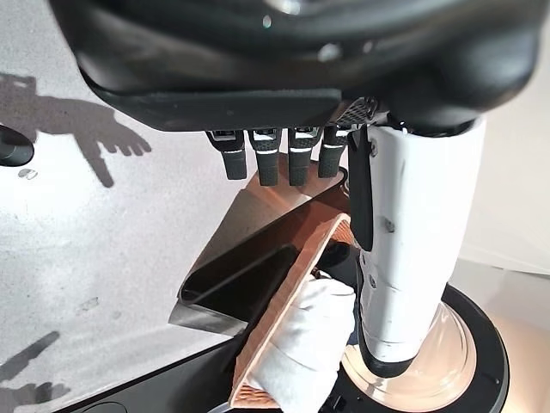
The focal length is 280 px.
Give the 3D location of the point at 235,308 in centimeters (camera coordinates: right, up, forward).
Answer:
(-9.7, -21.3, 56.5)

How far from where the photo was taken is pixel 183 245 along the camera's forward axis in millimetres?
565

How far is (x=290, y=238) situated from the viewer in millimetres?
476

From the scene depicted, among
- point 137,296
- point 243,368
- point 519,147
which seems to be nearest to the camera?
point 243,368

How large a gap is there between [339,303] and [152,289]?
37.0cm

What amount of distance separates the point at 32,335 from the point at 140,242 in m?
0.20

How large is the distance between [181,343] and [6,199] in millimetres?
407

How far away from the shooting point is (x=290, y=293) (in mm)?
387

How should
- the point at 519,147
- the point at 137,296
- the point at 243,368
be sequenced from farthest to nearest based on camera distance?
the point at 519,147 → the point at 137,296 → the point at 243,368

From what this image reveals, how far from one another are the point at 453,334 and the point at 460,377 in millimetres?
69

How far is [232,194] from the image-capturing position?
61.7cm

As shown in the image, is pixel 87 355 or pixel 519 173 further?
pixel 519 173

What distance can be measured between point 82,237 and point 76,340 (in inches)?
7.07

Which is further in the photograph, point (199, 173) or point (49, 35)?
point (199, 173)

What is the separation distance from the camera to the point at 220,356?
587 millimetres

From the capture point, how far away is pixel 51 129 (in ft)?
1.35

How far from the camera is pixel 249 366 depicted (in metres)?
0.37

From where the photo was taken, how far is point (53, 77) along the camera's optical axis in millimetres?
406

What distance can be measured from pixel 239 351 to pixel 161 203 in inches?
11.76

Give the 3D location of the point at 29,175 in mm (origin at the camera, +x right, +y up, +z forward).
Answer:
(-370, 43, 403)

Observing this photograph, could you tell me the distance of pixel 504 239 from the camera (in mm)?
1191

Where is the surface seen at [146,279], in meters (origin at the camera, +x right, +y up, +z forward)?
(-0.259, -0.143, 0.528)

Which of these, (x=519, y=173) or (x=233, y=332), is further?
(x=519, y=173)
